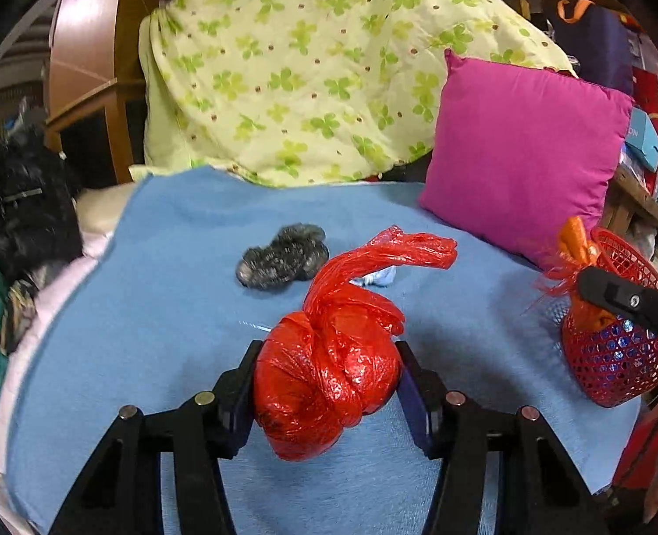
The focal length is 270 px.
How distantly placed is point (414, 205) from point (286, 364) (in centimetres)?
57.1

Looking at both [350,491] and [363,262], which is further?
[350,491]

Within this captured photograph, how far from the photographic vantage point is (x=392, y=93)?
0.708 metres

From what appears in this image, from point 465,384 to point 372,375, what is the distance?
0.607ft

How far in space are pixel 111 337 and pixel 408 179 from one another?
0.913m

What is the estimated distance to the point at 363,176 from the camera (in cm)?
82.6

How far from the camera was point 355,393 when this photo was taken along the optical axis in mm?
87

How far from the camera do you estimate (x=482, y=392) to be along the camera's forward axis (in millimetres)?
206

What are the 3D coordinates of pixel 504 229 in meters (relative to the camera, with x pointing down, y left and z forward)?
(-0.068, -0.299, 0.386)

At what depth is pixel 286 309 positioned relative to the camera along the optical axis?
30.6cm

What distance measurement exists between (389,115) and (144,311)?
2.811 ft

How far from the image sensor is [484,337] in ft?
0.861

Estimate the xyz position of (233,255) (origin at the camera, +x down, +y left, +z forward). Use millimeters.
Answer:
(-20, 149, 404)

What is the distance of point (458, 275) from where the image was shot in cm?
35.5

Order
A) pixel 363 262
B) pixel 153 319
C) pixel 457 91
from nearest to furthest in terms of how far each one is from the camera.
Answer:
1. pixel 363 262
2. pixel 153 319
3. pixel 457 91

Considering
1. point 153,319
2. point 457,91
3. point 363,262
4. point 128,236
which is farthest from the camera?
point 128,236

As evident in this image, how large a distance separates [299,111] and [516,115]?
70.8 cm

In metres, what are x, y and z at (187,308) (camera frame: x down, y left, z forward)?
(0.051, 0.180, 0.307)

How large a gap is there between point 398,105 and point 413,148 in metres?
0.153

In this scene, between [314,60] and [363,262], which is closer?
[363,262]

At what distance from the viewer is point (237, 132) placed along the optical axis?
0.731 metres

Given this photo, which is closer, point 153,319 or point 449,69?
point 153,319

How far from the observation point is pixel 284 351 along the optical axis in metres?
0.094
